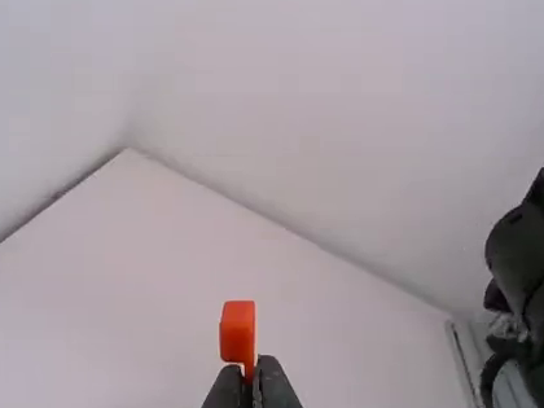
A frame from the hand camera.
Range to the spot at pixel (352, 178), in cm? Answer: 90.9 cm
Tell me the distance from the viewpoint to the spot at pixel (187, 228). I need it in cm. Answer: 80.9 cm
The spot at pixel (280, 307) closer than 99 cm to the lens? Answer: Yes
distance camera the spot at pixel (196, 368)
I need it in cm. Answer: 57.0 cm
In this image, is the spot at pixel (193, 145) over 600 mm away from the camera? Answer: Yes
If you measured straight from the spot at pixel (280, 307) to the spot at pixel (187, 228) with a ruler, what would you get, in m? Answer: 0.197 m
